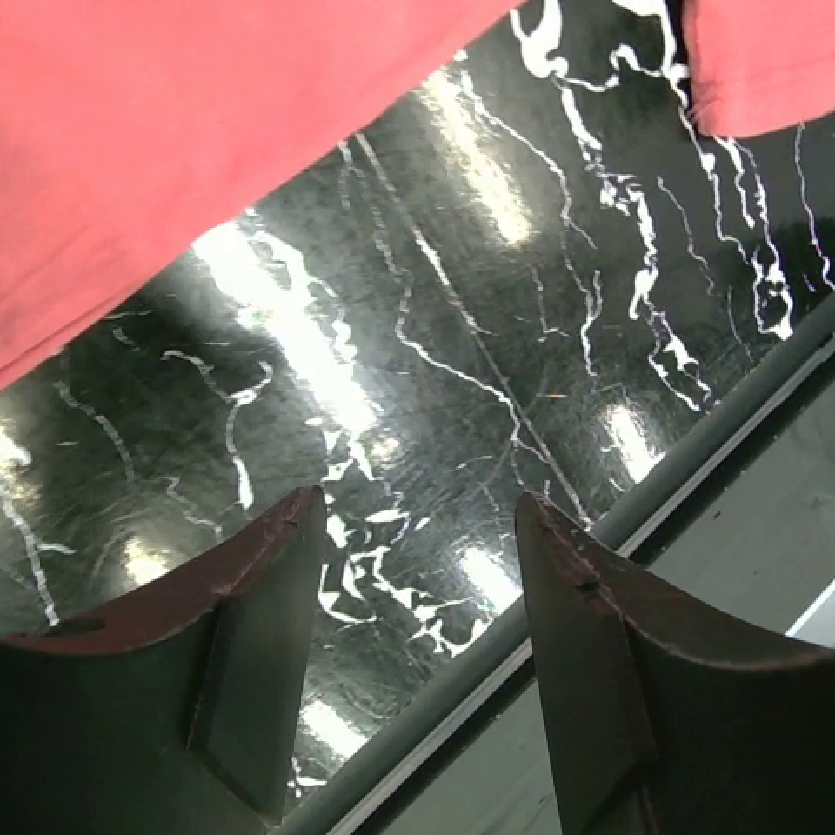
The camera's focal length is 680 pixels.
In the gripper's forward direction, the gap from the tips to the cloth at pixel (776,65) measures 21.5 cm.
The cloth at pixel (776,65) is positioned to the gripper's right.
